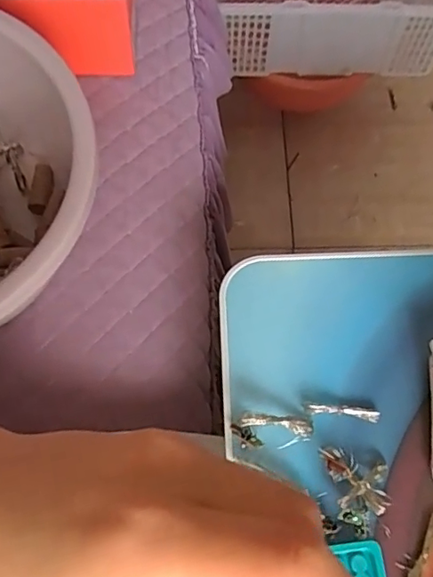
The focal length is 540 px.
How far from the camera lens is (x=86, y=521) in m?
0.124

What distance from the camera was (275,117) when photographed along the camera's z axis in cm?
115.0

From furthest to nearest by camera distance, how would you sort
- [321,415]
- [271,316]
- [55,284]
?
[55,284] → [271,316] → [321,415]

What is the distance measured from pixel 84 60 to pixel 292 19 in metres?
0.462

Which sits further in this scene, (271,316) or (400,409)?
(271,316)

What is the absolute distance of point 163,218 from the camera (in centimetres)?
59.1

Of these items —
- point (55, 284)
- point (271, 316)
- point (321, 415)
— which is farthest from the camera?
point (55, 284)

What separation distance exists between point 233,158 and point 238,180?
0.146 feet

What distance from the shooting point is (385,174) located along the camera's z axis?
1133 mm

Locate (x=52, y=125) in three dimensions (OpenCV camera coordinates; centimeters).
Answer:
(-16.0, -15.7, 55.9)

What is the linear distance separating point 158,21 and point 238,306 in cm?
41.8

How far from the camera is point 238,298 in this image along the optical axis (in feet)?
1.554

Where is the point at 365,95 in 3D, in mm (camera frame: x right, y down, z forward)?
(315, -396, 1164)

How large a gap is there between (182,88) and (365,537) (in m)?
0.528

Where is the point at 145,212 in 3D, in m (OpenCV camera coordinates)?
(-0.074, -0.077, 0.588)

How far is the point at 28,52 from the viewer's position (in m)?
0.512

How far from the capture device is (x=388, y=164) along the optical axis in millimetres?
1135

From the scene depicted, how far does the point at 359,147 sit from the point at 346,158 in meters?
0.037

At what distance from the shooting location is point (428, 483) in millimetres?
393

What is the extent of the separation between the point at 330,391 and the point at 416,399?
69 mm

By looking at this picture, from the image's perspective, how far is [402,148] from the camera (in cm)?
114.2

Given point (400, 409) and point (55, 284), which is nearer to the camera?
point (400, 409)
